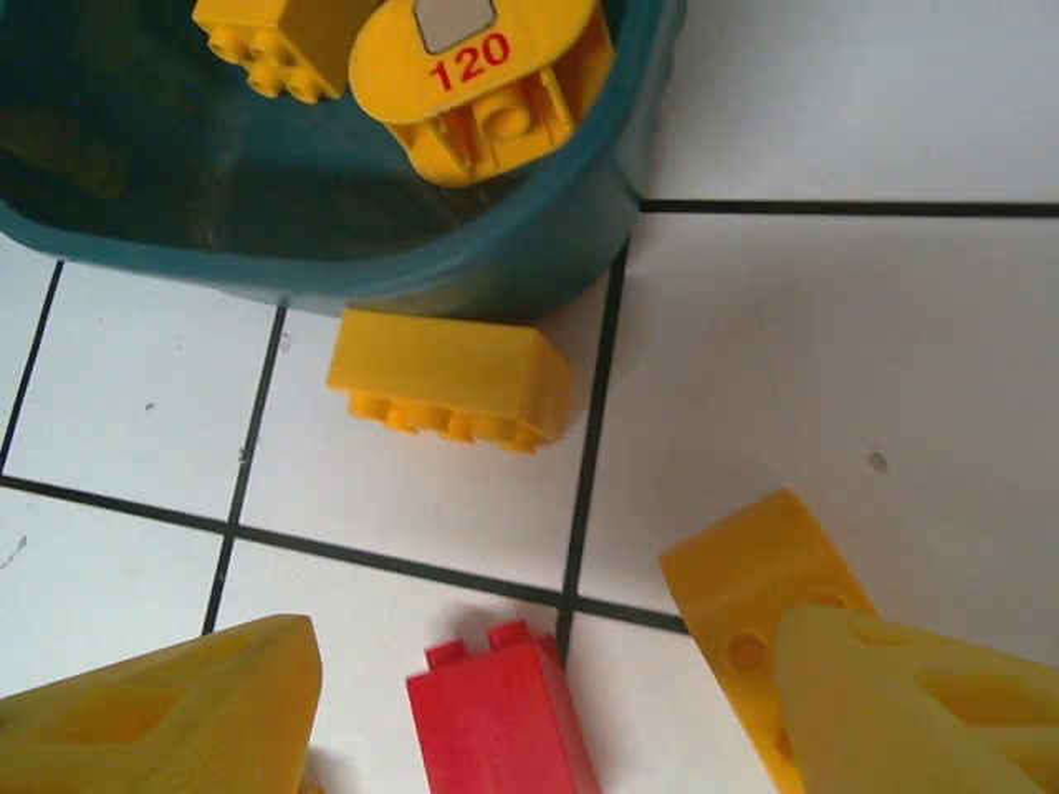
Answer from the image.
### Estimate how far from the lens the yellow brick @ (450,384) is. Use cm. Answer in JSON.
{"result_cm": 13.8}

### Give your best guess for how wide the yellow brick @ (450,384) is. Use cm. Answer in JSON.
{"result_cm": 2.6}

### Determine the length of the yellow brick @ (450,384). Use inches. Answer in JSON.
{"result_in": 2.2}

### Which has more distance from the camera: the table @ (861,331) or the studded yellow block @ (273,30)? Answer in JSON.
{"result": "studded yellow block"}

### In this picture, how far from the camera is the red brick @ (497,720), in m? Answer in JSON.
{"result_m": 0.138}

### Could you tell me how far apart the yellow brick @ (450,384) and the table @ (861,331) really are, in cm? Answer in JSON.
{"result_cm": 9.2}

